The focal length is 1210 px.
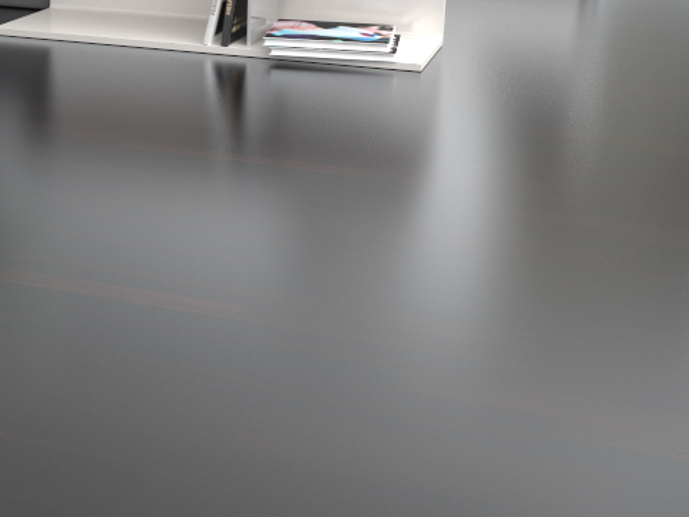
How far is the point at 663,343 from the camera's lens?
1.30 m

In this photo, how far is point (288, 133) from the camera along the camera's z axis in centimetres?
199

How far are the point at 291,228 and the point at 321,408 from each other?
1.55 ft

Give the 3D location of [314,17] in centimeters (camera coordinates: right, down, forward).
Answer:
(-7, -55, 276)

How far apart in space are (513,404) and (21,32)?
1.82m

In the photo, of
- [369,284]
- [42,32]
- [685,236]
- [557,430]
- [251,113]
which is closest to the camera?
[557,430]

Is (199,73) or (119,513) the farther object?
(199,73)

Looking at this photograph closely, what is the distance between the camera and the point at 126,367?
1.19 meters

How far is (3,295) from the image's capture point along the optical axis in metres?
1.33

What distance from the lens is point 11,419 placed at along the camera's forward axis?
1.08 meters

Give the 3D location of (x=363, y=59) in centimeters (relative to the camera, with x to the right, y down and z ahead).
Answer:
(4, -41, 246)

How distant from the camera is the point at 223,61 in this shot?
2479 millimetres

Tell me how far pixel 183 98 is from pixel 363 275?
0.86 metres

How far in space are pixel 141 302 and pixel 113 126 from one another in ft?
2.37

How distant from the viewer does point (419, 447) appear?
3.54 ft

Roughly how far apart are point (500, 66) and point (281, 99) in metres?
0.57

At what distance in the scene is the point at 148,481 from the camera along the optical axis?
1006mm

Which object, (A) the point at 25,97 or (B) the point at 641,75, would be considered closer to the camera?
(A) the point at 25,97

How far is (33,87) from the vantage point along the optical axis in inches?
87.0

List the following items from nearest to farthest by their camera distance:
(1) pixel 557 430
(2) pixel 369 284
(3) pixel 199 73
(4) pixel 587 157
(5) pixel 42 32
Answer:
(1) pixel 557 430 < (2) pixel 369 284 < (4) pixel 587 157 < (3) pixel 199 73 < (5) pixel 42 32

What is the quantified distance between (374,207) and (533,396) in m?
0.54

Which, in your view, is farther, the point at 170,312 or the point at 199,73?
the point at 199,73

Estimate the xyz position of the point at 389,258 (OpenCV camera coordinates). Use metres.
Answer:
(0.05, 0.00, 1.49)
